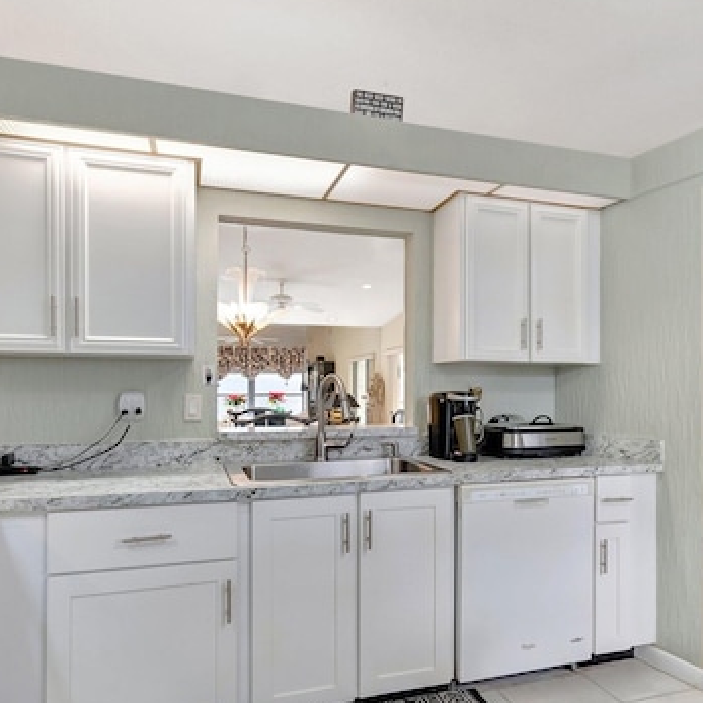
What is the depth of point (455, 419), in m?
2.961
